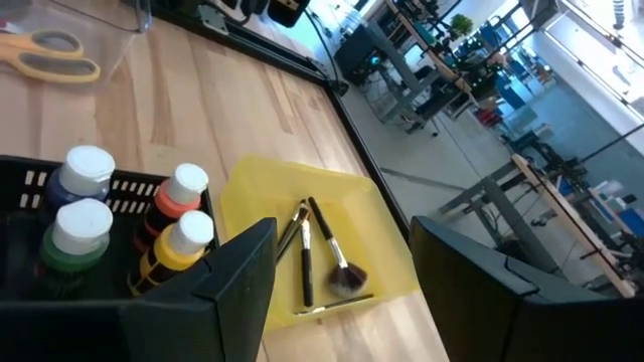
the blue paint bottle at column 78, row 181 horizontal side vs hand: Left.
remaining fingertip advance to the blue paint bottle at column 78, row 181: 9.5 cm.
